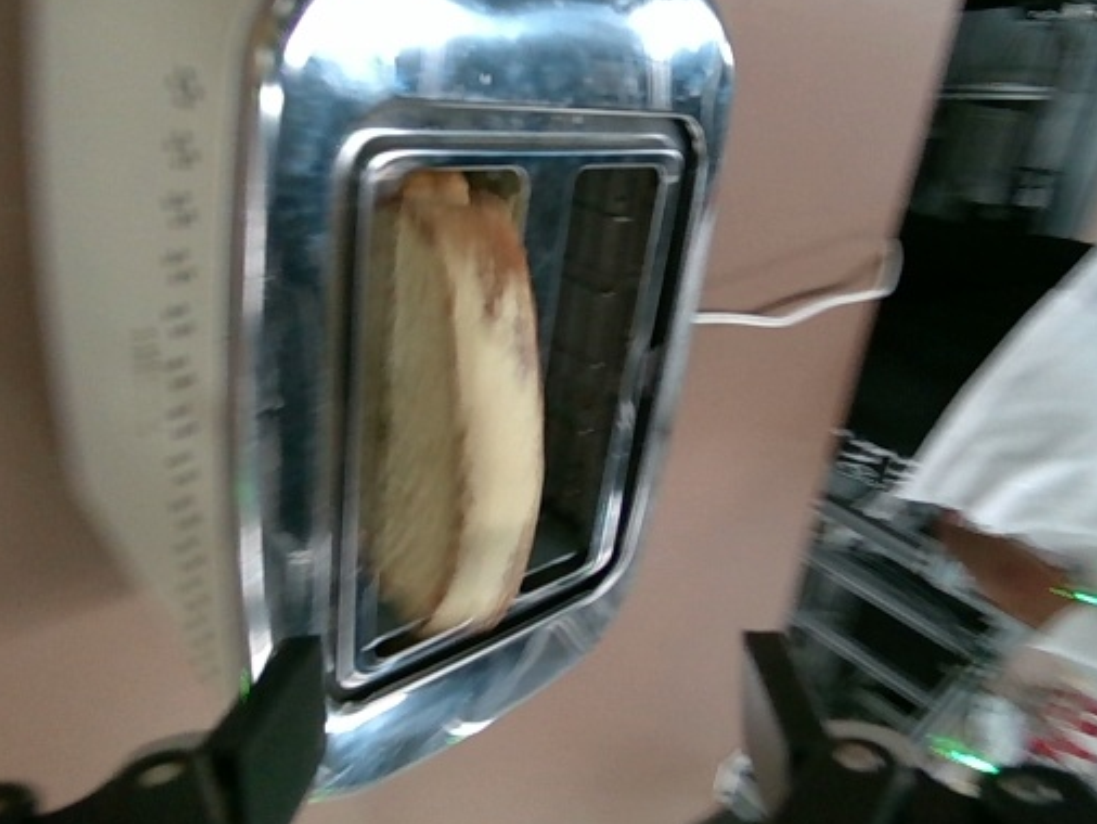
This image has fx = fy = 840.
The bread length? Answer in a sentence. The longest side of the bread is approximately 10 centimeters.
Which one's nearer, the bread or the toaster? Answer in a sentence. Comparing how far the bread and the toaster are from the camera, the nearer is the toaster.
